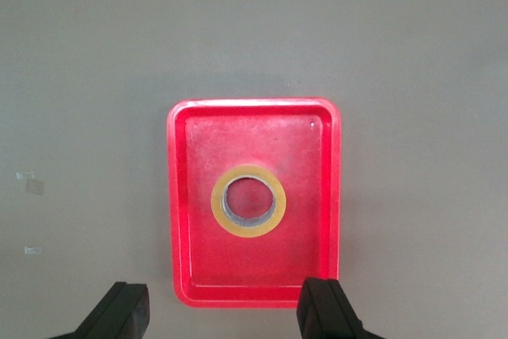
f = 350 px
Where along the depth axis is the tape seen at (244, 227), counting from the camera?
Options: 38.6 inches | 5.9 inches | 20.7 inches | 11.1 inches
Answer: 20.7 inches
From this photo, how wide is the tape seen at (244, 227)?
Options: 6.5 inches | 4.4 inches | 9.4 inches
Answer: 4.4 inches
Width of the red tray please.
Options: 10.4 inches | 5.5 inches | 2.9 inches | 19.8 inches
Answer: 10.4 inches
